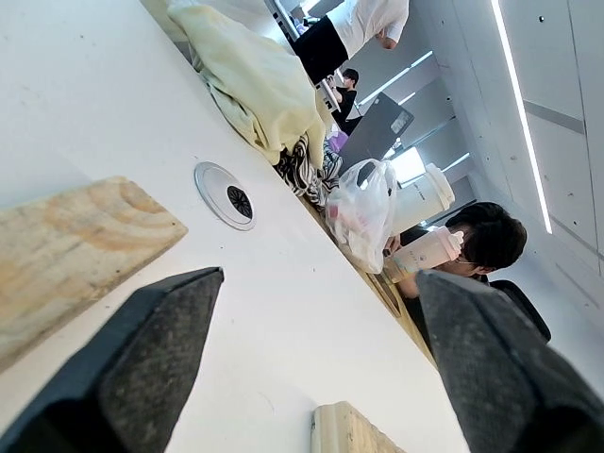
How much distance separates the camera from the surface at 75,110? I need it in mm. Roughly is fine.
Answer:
The surface at 75,110 sits about 151 millimeters away.
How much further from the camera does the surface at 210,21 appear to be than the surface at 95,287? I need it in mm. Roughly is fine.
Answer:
The surface at 210,21 is farther by 204 millimeters.
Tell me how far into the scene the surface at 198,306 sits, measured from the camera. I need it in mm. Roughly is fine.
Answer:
81 millimeters or so.
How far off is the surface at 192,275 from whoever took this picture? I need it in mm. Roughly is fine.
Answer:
Somewhere near 82 millimeters.
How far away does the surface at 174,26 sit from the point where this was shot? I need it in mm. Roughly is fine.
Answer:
Maybe 304 millimeters.
